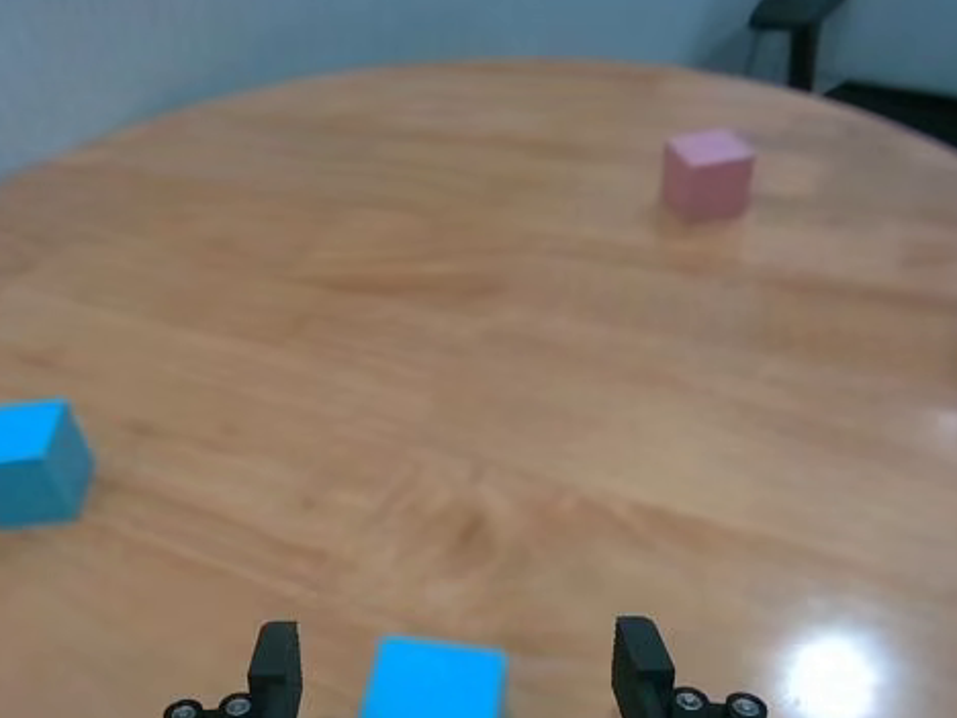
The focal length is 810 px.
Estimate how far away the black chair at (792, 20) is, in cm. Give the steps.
Actual size ~ 9.2 cm
Edges: (756, 6), (821, 32)
Apparent size = sqrt((821 - 756)**2 + (32 - 6)**2) = 70 px
Depth = focal length * actual size / apparent size = 810 * 9.2 / 70 = 106.5 cm
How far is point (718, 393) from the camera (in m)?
0.287
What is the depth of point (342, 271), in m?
0.377
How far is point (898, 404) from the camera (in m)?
0.274
